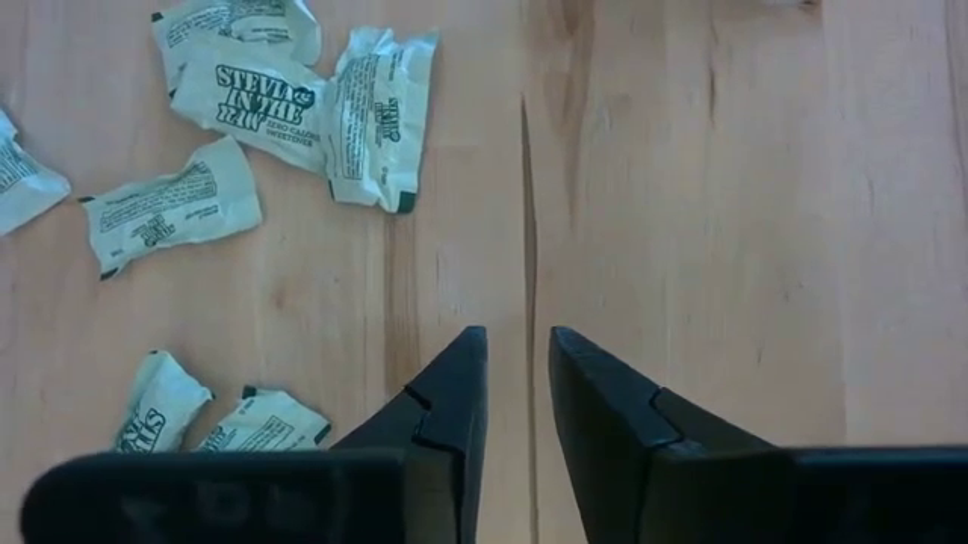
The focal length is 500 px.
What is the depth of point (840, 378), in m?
0.134
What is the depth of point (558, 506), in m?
0.141
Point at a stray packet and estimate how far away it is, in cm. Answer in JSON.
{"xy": [192, 206], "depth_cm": 15.4}
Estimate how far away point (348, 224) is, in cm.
15.4
